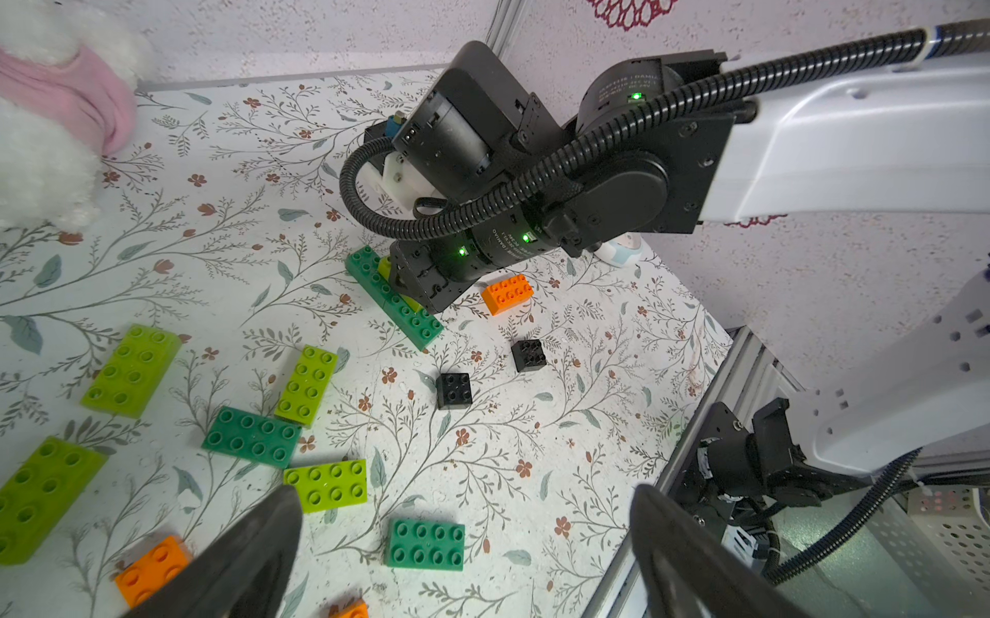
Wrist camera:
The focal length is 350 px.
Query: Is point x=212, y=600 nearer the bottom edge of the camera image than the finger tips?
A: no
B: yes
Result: B
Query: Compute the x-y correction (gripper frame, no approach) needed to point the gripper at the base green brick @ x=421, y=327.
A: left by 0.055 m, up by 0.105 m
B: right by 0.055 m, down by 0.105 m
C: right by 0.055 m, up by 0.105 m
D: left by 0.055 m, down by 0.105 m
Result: D
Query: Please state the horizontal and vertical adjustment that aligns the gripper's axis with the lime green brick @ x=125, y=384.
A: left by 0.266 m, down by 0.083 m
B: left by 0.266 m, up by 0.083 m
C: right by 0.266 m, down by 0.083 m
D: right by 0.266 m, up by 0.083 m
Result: A
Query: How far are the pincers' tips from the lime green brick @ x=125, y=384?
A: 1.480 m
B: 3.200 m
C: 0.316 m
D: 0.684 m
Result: C
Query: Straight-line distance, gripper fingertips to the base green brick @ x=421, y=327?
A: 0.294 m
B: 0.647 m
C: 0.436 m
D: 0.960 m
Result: A
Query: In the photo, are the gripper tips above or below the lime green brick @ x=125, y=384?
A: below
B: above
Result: A
